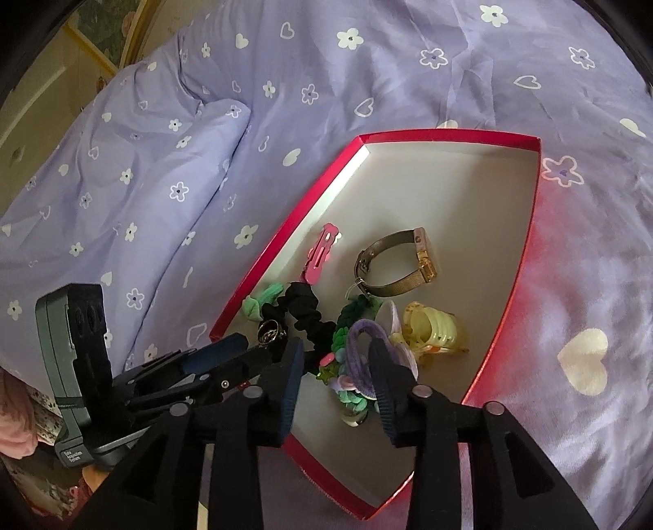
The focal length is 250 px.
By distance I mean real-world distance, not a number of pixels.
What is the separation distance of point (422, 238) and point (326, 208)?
0.142 metres

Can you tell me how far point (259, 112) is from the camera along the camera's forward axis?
487 mm

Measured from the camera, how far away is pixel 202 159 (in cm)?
46.5

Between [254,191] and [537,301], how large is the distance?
409 mm

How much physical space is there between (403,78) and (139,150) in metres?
0.688

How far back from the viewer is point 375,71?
0.282m

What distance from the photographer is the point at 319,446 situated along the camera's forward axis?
0.136 metres

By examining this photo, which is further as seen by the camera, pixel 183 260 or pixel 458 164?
pixel 183 260

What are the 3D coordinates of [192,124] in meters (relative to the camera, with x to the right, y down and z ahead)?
(-0.386, -0.432, 0.520)

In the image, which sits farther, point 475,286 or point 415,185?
point 415,185

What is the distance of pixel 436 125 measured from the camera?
0.238 meters

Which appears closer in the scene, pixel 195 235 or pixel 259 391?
pixel 259 391

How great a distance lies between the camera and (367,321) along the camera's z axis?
13.9cm

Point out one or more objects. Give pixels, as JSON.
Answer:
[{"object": "beaded bracelet", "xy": [347, 391]}, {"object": "pillow", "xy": [122, 171]}, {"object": "purple hair tie", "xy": [361, 347]}]

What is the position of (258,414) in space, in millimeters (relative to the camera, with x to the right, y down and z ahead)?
(-24, 45, 73)

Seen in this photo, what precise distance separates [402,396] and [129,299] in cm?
54.4

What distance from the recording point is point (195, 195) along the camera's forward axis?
0.472 metres

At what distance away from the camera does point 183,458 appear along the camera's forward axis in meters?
0.049
